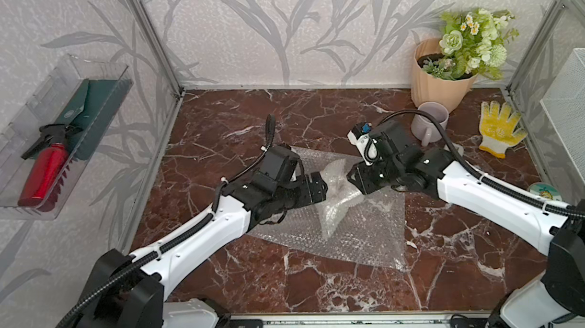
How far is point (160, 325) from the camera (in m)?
0.445
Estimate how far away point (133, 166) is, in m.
1.026
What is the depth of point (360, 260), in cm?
85.3
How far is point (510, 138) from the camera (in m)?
1.086
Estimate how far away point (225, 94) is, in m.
1.222
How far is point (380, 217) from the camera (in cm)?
93.1
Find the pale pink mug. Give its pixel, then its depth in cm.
(423, 128), 103.4 cm
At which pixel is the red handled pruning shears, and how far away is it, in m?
(40, 185), 0.577 m
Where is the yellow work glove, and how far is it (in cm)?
(497, 128), 111.3 cm
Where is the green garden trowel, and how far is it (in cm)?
(102, 100), 69.8 cm
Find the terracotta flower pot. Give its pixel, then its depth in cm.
(426, 87), 105.1 cm
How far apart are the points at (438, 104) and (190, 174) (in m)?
0.760
